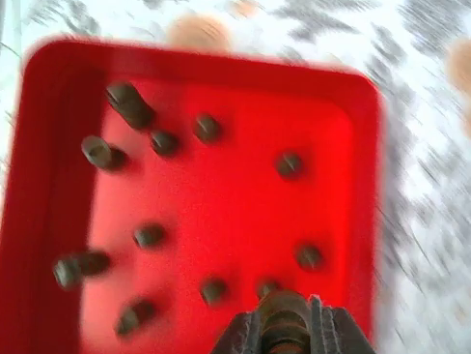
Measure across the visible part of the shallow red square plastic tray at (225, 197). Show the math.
Real size ≈ 18.8 cm
Edges: (0, 222), (375, 259)
Size in pixels = √((375 − 0)² + (259 − 222)²) = 377 px
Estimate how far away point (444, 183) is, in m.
0.286
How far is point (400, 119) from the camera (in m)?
0.286
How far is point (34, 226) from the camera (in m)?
0.227
